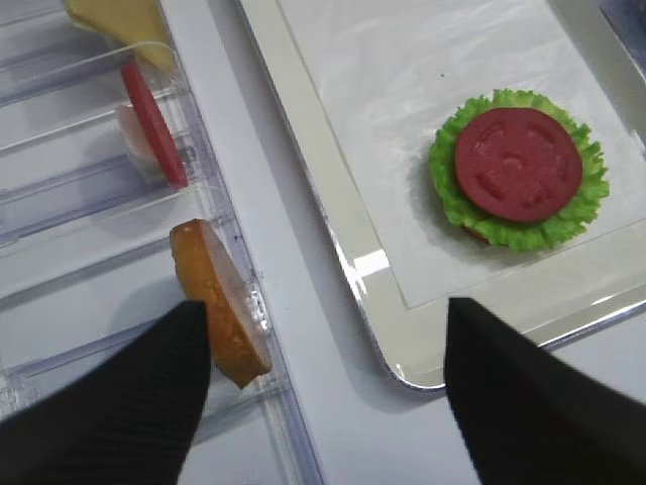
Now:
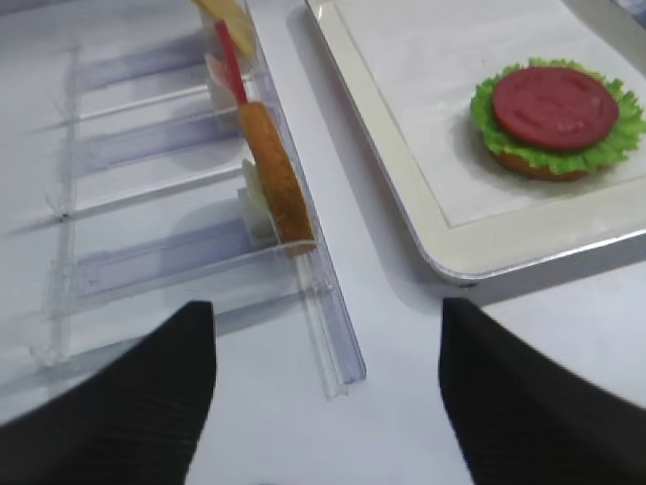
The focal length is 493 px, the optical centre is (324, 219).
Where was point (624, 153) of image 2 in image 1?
[582, 223]
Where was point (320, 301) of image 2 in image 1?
[279, 403]
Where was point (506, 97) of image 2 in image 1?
[468, 154]
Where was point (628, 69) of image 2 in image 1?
[596, 88]
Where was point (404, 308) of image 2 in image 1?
[363, 405]
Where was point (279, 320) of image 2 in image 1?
[239, 429]
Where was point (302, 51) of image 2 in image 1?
[232, 51]
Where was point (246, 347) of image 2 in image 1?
[209, 461]
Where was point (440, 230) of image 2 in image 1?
[397, 311]
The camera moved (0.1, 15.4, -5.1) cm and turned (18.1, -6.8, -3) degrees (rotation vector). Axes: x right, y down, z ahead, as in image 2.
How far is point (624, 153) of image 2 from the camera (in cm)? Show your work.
In image 1: (582, 223)
Lens distortion: small
With the camera's turn undone = (582, 223) rotated by (-18.1, 6.8, 3) degrees = (677, 409)
Shift in y = 409 - 153 = 256 px
Pixels from centre = 409 - 219 = 190 px
Depth = (focal length · move down - pixels from centre · move ahead) / shift = (493 · 15.4 - 190 · (-5.1)) / 256 = (7592.2 - (-969)) / 256 = 8561.2 / 256 = 33.4 cm
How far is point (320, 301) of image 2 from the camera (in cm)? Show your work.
In image 1: (279, 403)
Lens distortion: small
With the camera's turn undone = (279, 403) rotated by (-18.1, 6.8, 3) degrees = (319, 609)
Shift in y = 609 - 301 = 308 px
Pixels from centre = 609 - 219 = 390 px
Depth = (focal length · move down - pixels from centre · move ahead) / shift = (493 · 15.4 - 390 · (-5.1)) / 308 = (7592.2 - (-1989)) / 308 = 9581.2 / 308 = 31.1 cm
